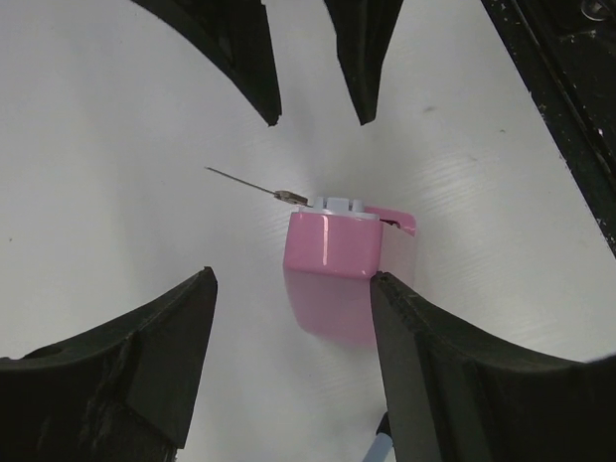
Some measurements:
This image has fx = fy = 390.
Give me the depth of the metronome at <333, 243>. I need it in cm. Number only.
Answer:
15.4
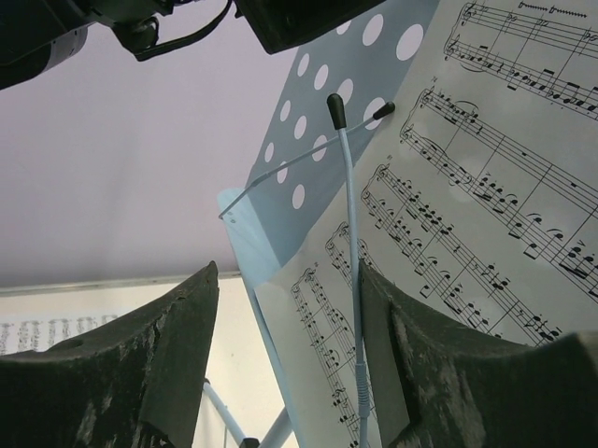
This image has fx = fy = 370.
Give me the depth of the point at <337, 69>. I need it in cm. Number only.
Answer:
27.2
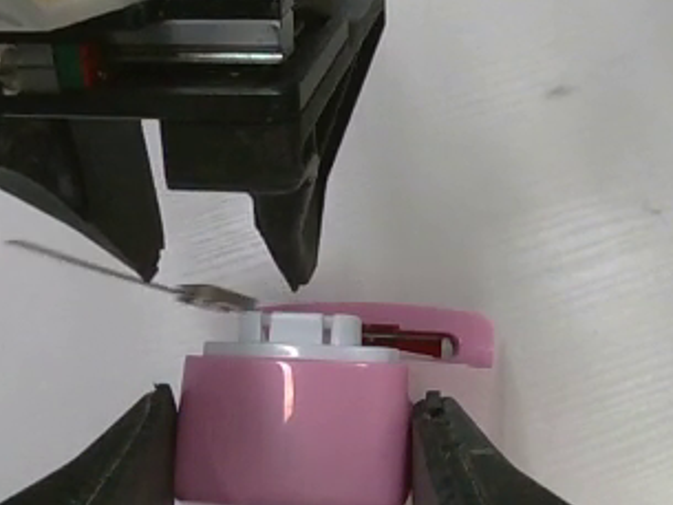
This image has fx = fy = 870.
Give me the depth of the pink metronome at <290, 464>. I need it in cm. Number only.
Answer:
13.5
